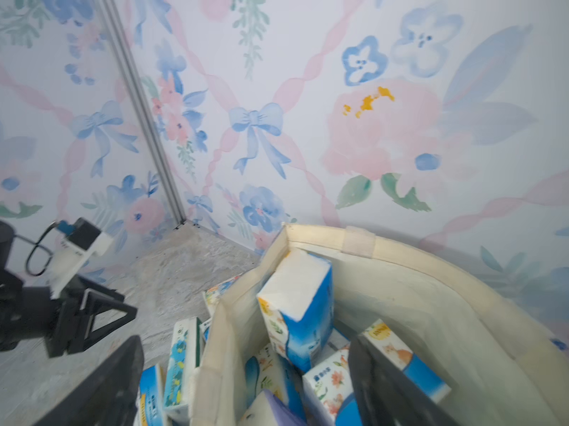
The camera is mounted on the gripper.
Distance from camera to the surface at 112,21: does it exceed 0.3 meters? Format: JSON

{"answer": true}

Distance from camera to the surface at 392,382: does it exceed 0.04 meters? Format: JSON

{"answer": true}

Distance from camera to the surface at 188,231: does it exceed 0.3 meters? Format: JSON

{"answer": true}

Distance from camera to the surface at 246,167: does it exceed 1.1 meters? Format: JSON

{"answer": false}

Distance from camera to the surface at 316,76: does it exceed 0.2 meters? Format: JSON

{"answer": true}

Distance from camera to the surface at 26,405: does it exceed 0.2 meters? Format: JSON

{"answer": true}

